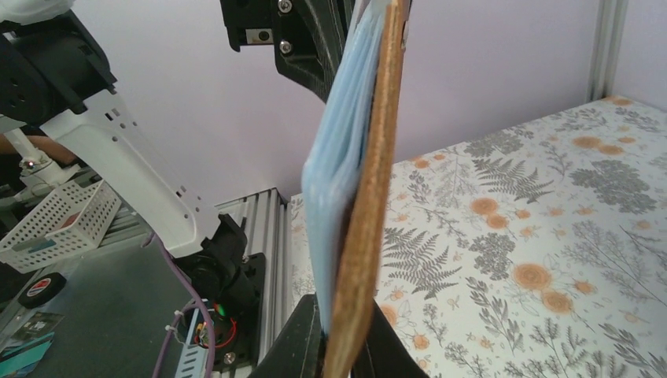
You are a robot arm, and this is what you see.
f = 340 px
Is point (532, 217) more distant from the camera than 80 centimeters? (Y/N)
N.
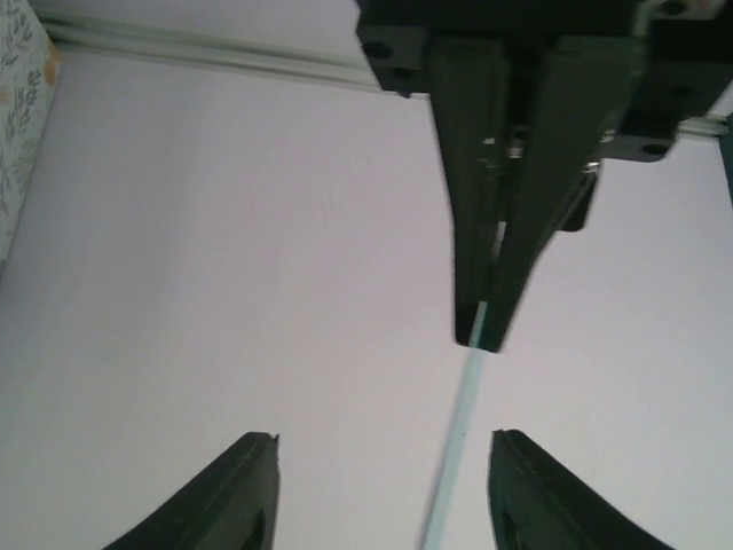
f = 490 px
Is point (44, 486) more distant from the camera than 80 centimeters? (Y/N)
N.
